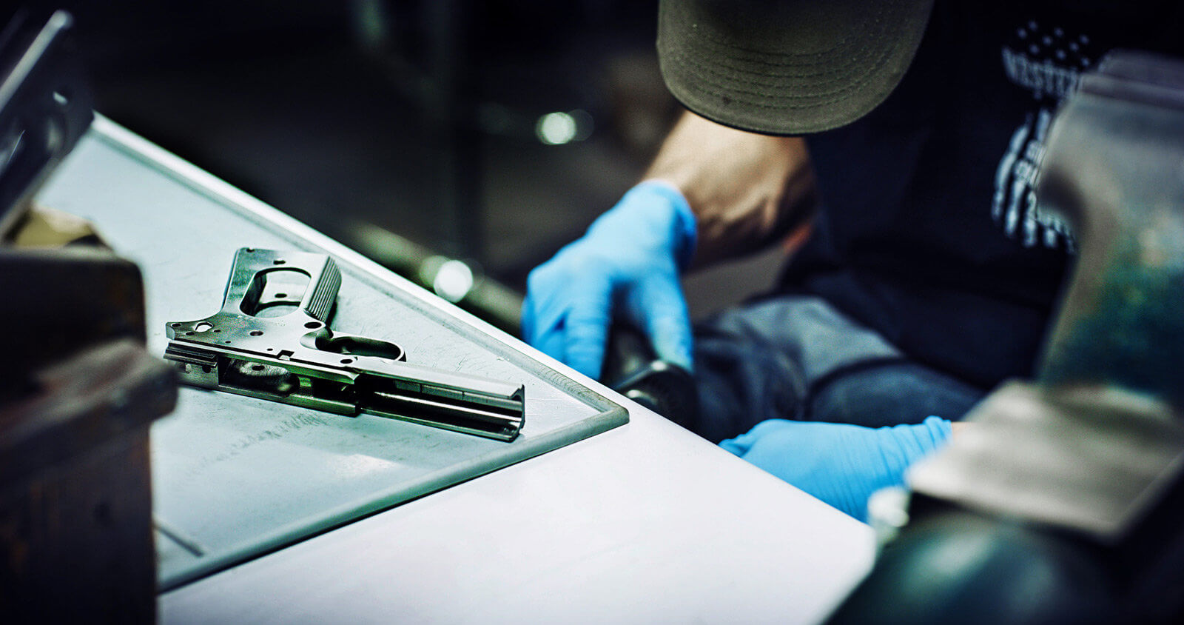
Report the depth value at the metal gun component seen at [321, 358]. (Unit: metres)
Around 0.541 m.

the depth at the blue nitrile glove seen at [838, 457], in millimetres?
Around 621 mm.

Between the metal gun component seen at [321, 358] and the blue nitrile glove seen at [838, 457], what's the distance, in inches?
They're about 11.9 in apart.

